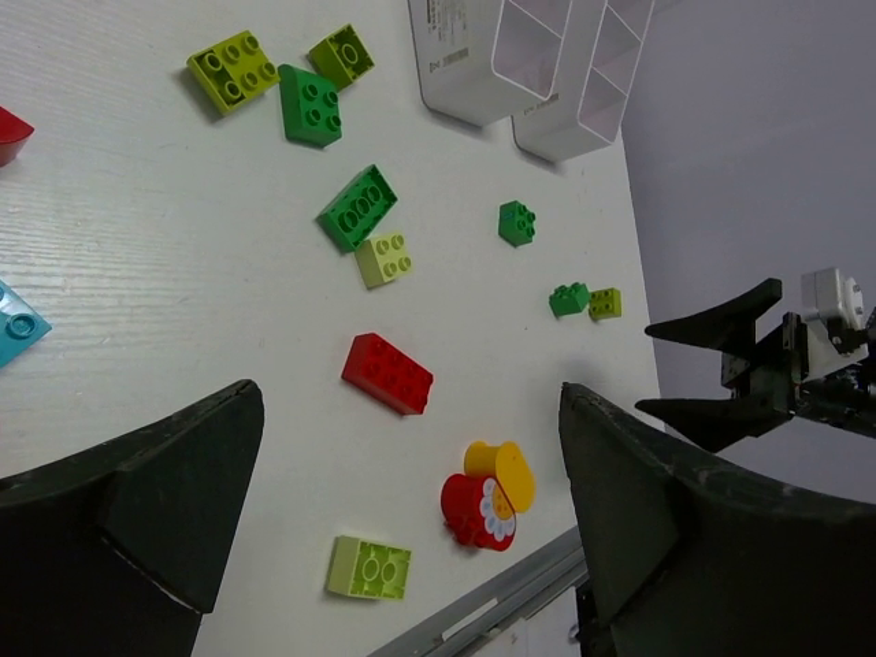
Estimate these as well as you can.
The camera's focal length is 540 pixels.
Suppose the picture is mirrored left-to-right. Is the small green four-stud brick at (515, 218) then to the right or left of the lime brick at (233, 69)? left
Is it true or false that the small green four-stud brick at (515, 218) lies on the side of the lime brick at (233, 69) opposite the left? true
In a depth map where nearer surfaces are rendered brighter, which of the lime brick at (233, 69) or the small green four-stud brick at (515, 218) would appear brighter? the lime brick
Making a collage where they overlap and the real depth order is kept, which of the small green four-stud brick at (515, 218) or the lime brick at (233, 69) goes in front? the lime brick
